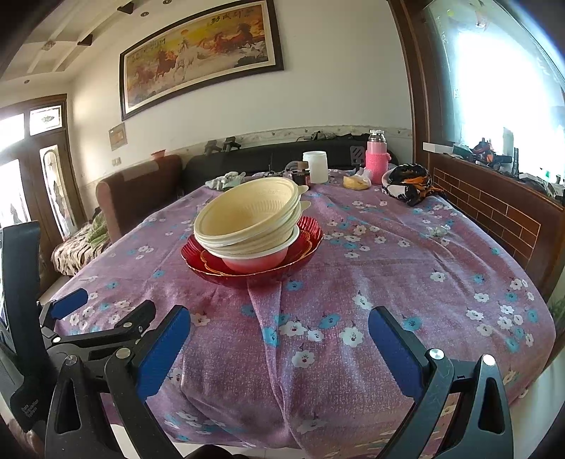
Operator: Where in the image can you see the white cup? Not visible? Then just say 'N/A'.
Robot: (x=315, y=166)
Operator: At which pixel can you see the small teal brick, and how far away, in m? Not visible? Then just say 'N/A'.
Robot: N/A
Operator: between the red scalloped plate and the surface at (x=217, y=102) which is further from camera
Not visible? Then just say 'N/A'.
Robot: The surface at (x=217, y=102).
Operator: Using depth, how far is the black-and-orange cloth at (x=410, y=185) from the surface at (x=170, y=263)? No need to be exact. Not visible? Then just say 'N/A'.
Robot: 0.58 meters.
Operator: Guess how far the surface at (x=170, y=407) is from the lens. No need to be exact.
Robot: 0.14 meters.
Operator: Depth estimate for the surface at (x=326, y=61), please. No need to be exact.
Robot: 1.40 meters.
Operator: Are the camera and the pink bottle more than 0.3 meters apart? Answer yes or no. Not visible? Then just say 'N/A'.
Robot: Yes.
